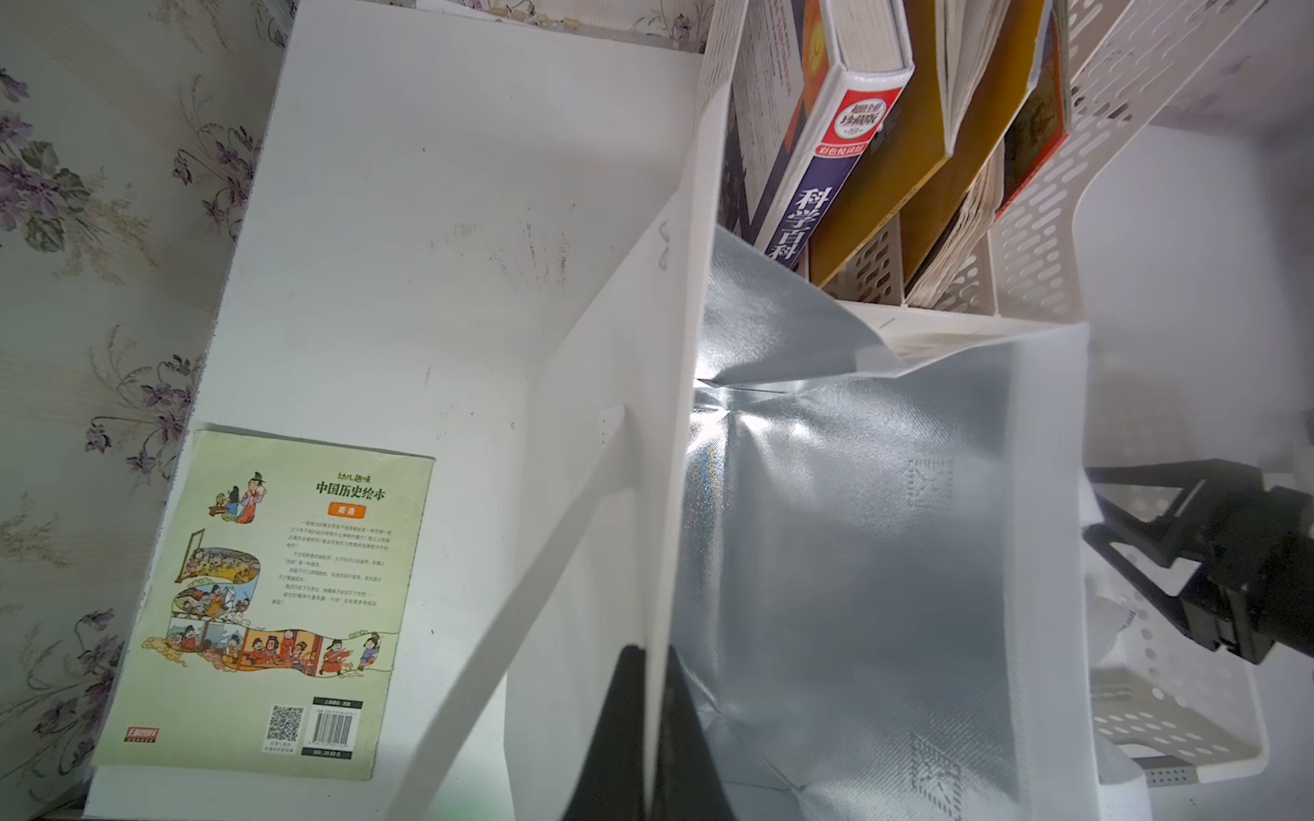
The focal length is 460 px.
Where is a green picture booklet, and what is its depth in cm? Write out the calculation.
Pixel: (262, 648)
Edge pixels: (148, 590), (398, 636)
Size in the image = sqrt((398 - 148)^2 + (636 - 590)^2) = 254 px
Actual size: about 19.5 cm
Depth = focal length * actual size / size in the image = 460 * 19.5 / 254 = 35.3 cm
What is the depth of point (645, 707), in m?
0.077
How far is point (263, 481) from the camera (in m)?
0.382
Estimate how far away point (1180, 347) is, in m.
0.495
